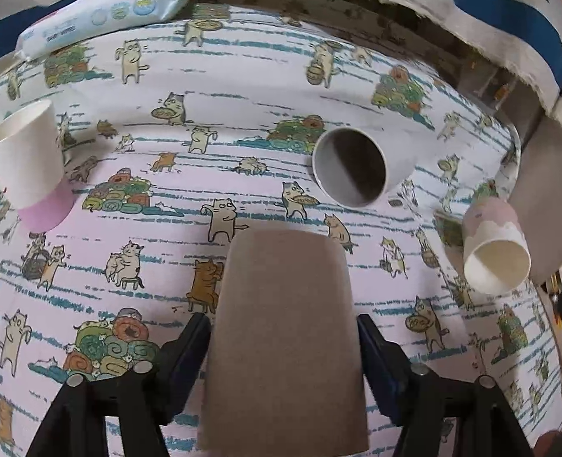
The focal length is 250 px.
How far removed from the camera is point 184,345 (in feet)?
0.27

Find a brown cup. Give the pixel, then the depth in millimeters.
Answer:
(284, 347), 87 millimeters

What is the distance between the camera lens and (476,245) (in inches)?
7.74

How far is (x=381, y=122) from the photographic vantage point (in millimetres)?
272

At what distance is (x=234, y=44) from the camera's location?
0.646ft

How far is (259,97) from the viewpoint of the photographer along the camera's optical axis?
0.24 m

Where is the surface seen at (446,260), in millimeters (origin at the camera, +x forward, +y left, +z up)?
(241, -186, -32)

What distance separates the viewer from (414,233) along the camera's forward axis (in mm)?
248

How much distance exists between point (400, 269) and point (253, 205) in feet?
0.48

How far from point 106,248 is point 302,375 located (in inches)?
6.91

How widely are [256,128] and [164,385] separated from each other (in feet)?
0.90

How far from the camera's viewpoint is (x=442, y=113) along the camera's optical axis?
0.850 ft

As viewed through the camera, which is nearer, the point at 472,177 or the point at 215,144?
the point at 215,144

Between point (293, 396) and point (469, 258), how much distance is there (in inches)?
9.26

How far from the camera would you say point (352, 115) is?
0.26 m

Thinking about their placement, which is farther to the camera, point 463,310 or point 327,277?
point 463,310

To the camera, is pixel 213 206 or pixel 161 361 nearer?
pixel 161 361

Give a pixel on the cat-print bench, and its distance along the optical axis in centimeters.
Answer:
(239, 99), 23.8 centimeters

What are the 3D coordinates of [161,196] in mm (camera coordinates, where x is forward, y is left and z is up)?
(214, 109, 31)
